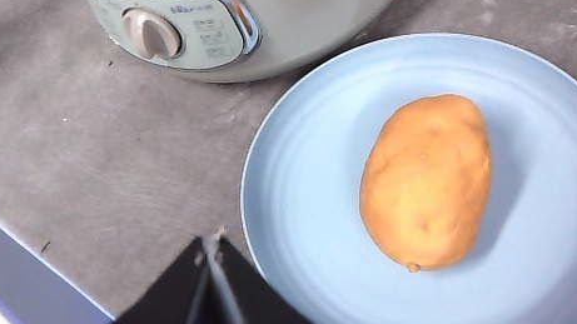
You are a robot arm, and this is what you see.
The estimate for the length of the potato at (427, 178) is 91 millimetres.
Ranking the knob at (154, 36) and the plate at (521, 294) by depth, the farther comes out as the knob.
